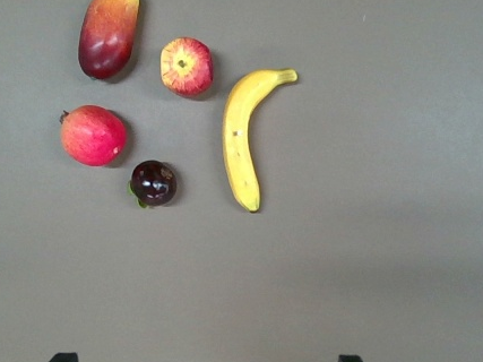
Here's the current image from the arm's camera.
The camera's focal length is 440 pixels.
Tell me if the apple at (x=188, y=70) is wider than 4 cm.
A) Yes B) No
A
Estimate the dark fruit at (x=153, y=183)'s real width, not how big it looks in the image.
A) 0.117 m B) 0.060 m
B
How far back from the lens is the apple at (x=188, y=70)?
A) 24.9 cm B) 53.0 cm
B
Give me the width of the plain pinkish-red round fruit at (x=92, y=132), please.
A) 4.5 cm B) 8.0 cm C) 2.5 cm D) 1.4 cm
B
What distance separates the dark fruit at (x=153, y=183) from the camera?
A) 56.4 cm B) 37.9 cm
A
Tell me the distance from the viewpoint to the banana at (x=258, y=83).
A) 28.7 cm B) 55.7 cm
B
